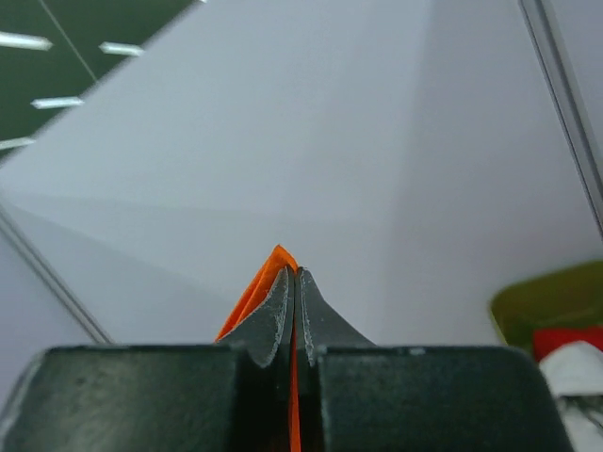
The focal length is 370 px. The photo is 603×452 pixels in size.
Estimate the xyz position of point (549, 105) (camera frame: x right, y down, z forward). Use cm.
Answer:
(42.4, -20.6, 61.7)

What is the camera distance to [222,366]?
3.4cm

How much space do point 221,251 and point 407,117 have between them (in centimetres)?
48.9

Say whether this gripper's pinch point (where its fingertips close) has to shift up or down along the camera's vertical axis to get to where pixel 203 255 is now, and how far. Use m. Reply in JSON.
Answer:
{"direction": "down", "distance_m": 0.046}

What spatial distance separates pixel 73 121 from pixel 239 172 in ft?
1.253

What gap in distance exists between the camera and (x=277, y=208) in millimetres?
781

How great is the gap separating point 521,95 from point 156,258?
0.827 metres

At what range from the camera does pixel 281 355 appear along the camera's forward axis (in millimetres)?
69

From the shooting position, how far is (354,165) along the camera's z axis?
0.716 meters

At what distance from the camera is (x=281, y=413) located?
0.200 feet

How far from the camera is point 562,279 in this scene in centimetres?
70.6

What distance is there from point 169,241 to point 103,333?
0.388 m

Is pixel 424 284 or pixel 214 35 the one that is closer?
pixel 214 35

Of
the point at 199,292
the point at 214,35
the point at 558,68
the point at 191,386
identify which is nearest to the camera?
the point at 191,386

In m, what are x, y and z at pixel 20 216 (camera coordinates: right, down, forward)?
(-0.704, -0.028, 0.916)

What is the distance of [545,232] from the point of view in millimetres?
701

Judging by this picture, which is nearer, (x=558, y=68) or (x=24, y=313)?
(x=558, y=68)

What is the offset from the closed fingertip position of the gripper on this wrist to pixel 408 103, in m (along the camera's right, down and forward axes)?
(0.196, -0.243, 0.507)

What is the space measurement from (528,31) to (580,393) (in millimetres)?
535

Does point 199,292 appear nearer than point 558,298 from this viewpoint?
No

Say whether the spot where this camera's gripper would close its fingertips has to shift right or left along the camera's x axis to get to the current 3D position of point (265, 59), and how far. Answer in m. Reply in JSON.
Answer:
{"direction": "left", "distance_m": 0.061}

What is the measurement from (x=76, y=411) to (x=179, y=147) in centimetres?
79.0

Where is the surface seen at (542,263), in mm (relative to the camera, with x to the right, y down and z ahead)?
(483, 72, 727)

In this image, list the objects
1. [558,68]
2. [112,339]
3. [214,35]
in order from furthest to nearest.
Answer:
1. [112,339]
2. [214,35]
3. [558,68]

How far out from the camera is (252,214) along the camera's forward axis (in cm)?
79.5

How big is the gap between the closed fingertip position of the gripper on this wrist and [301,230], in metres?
0.642

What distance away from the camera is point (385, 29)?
0.615 meters
